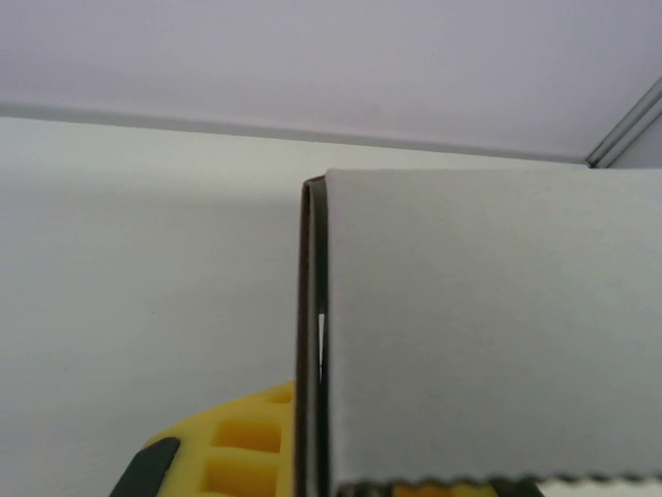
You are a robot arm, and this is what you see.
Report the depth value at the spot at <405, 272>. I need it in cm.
7.1 centimetres.
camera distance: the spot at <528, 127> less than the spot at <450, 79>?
No.
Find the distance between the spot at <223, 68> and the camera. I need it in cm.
43.6 centimetres.
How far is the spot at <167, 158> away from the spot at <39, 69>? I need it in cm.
15.1 centimetres.
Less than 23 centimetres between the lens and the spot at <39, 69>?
No.
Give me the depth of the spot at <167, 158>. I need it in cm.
40.5 centimetres.
